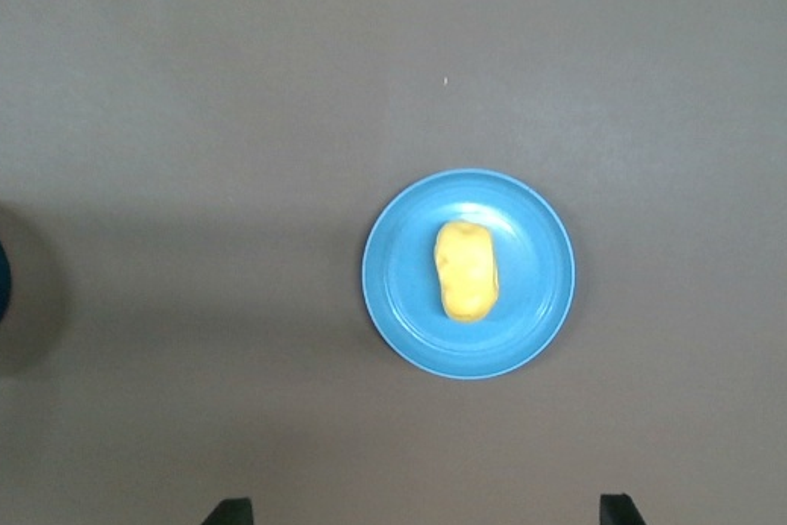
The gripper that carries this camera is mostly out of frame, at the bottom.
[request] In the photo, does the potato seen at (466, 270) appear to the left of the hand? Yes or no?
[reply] No
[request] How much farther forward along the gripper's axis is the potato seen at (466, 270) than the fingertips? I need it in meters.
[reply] 0.359 meters
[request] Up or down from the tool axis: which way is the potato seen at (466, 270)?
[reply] Up
